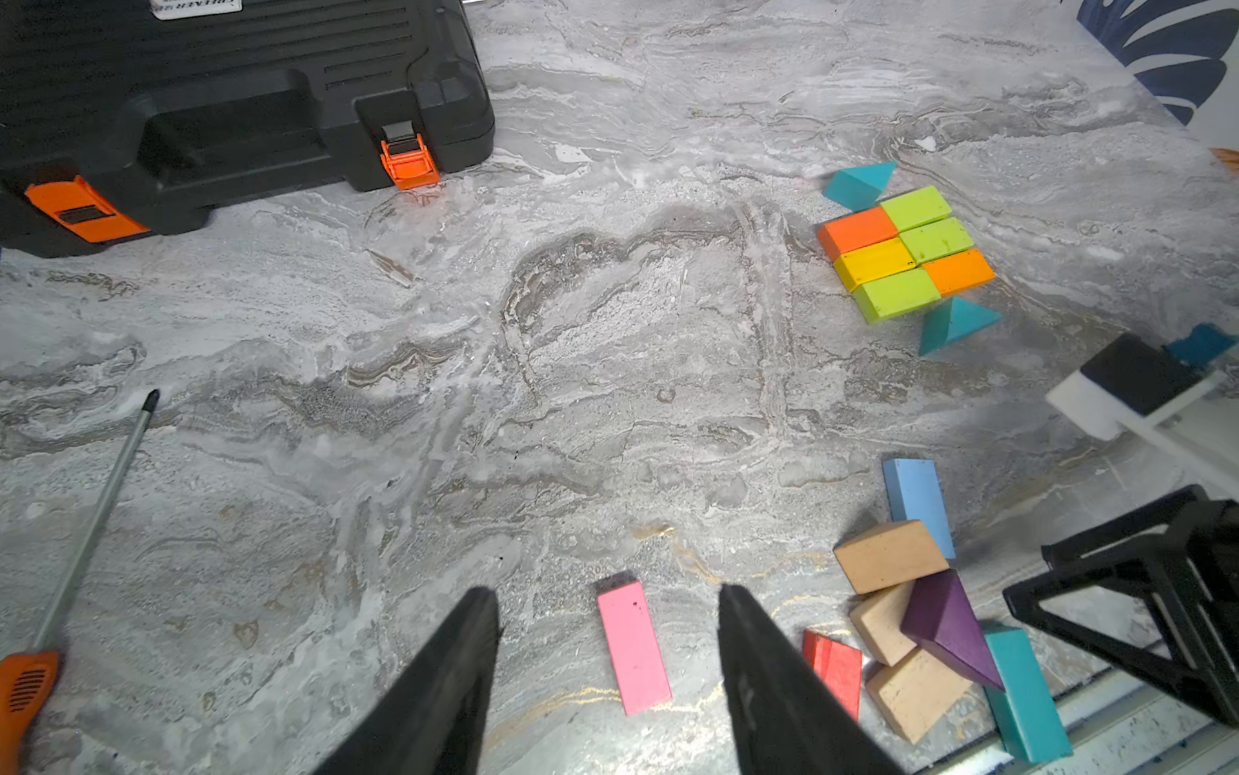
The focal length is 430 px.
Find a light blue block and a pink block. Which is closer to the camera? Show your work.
Light blue block: at (914, 491), depth ~ 29.6 cm
Pink block: at (626, 611), depth ~ 26.3 cm
Compare the depths: 26.3 < 29.6
Closer to the camera: pink block
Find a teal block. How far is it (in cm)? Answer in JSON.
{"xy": [957, 318], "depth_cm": 32.9}
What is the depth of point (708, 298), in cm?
35.9
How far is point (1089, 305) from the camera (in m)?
0.37
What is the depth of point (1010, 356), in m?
0.35
